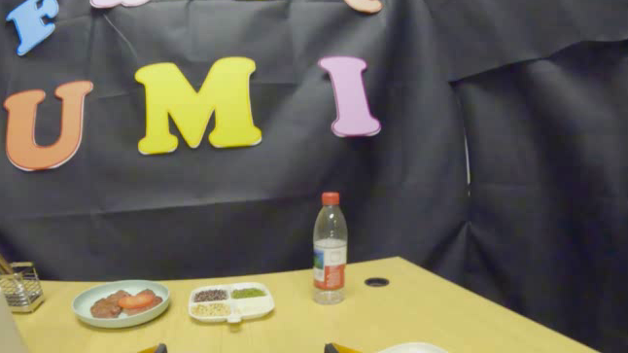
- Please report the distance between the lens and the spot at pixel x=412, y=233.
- Approximately 101.6cm.
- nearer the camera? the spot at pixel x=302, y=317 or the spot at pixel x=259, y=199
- The spot at pixel x=302, y=317.
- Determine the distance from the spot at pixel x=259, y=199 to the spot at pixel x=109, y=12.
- Approximately 90.7cm.
